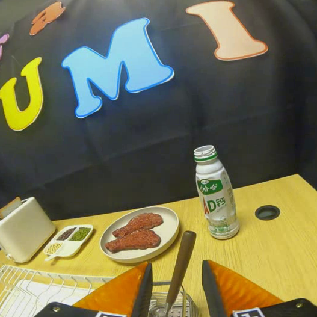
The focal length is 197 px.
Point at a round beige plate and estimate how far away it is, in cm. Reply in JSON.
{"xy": [168, 228], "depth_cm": 44.5}
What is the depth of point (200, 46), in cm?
40.9
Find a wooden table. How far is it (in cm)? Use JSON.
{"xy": [314, 262], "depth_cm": 22.4}
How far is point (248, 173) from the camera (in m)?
0.545
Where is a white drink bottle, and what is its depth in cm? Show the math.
Position in the image: (216, 193)
Opposite edges: (199, 196), (232, 187)
Size in pixels = sqrt((232 - 199)**2 + (196 - 187)**2) = 34 px
True size ~ 5.7 cm
Depth = focal length * true size / size in pixels = 197 * 5.7 / 34 = 33.0 cm
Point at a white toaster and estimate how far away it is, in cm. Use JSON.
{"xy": [21, 230], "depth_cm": 47.2}
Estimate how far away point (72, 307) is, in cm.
6.6
